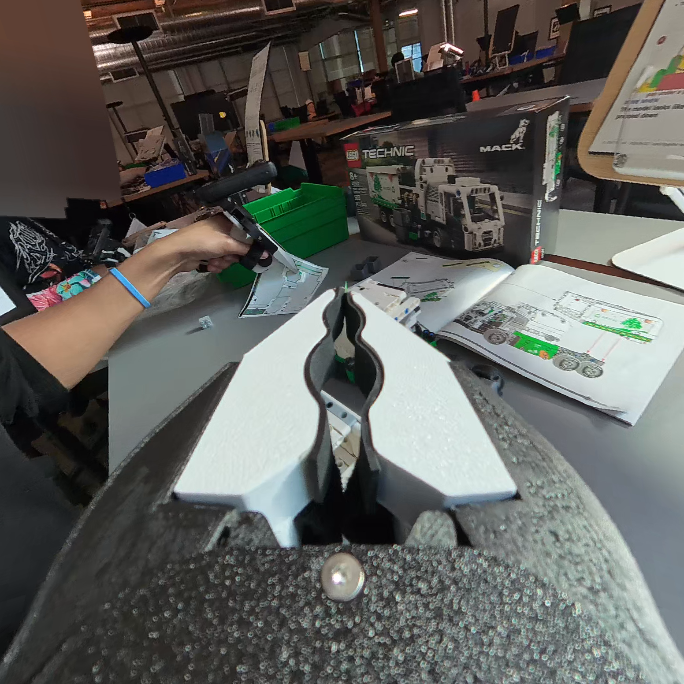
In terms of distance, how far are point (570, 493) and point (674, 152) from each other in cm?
41.5

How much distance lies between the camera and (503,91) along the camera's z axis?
3956 mm

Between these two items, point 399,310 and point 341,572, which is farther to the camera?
point 399,310

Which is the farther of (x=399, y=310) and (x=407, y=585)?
(x=399, y=310)

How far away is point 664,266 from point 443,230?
274mm

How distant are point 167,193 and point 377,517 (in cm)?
305.4

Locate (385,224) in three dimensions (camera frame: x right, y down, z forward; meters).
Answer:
(0.082, -0.217, 0.646)

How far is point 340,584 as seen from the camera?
2.12 inches

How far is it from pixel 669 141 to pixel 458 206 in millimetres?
226

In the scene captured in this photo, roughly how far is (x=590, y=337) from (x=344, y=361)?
0.24 metres

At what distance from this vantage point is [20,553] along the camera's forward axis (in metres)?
0.28

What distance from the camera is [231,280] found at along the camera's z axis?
0.67 meters

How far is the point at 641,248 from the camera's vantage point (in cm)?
44.2

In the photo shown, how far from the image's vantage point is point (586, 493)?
0.211ft

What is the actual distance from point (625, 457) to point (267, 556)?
292 mm

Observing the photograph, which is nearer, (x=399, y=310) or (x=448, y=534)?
(x=448, y=534)

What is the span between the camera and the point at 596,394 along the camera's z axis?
29.1cm

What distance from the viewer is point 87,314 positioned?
477mm

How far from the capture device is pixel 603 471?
0.805 ft

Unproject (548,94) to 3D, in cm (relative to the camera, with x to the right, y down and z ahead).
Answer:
(116.1, -139.2, 192.5)

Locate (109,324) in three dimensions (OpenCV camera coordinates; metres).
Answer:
(-0.317, -0.026, 0.491)
